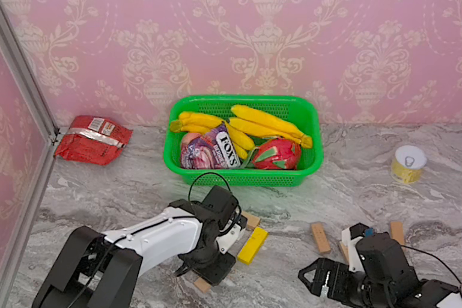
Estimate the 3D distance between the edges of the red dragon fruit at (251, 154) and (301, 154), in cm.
12.2
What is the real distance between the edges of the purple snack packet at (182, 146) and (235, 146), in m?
0.13
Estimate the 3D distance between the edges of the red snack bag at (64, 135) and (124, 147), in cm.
15.9
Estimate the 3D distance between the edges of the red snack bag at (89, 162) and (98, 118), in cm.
12.6
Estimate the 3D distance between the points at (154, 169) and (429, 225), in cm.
68.2
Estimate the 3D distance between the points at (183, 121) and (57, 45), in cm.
34.5
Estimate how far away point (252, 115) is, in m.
1.13
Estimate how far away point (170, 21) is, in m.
1.01
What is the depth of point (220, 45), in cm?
105.4
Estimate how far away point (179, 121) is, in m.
1.11
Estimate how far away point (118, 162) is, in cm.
117.2
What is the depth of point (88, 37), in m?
1.04
